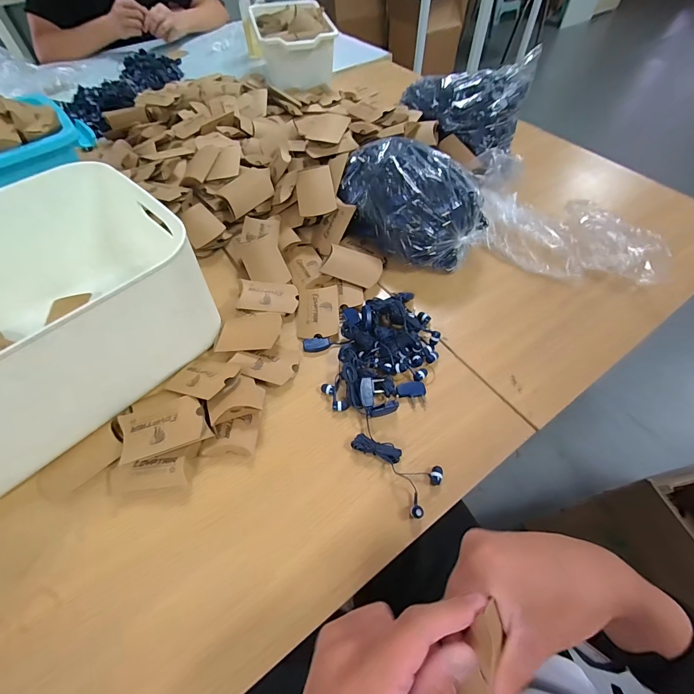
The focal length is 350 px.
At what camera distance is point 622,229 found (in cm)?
53.7

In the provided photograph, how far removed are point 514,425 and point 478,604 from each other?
0.245 m

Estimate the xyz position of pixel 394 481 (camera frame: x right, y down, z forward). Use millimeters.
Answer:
(51, 143, 375)

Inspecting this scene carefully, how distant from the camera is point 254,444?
39.3cm

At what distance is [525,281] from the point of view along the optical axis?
54.8 cm

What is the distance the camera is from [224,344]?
458mm

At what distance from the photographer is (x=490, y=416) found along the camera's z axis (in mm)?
417

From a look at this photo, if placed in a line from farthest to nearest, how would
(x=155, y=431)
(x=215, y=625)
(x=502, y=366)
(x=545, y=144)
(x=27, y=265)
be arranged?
(x=545, y=144) → (x=27, y=265) → (x=502, y=366) → (x=155, y=431) → (x=215, y=625)

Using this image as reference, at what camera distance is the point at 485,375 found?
1.464 ft

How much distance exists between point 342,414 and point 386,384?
6.3cm

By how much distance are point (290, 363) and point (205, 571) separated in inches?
9.21

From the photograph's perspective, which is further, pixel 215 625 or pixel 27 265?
pixel 27 265

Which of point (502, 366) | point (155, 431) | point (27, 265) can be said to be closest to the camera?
point (155, 431)

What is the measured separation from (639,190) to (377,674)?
0.987m

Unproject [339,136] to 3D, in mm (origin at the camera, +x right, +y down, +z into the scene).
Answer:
(-13, -361, 605)

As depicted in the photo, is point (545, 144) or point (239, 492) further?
point (545, 144)

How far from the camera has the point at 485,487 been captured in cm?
119.1

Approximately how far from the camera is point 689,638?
238 millimetres

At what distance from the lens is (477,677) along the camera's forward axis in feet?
0.643

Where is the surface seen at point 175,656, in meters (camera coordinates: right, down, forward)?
(-0.150, 0.271, 0.309)

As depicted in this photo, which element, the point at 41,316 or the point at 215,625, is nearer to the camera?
the point at 215,625

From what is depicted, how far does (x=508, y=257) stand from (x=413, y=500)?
0.414 metres

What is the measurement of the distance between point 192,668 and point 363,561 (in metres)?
0.168
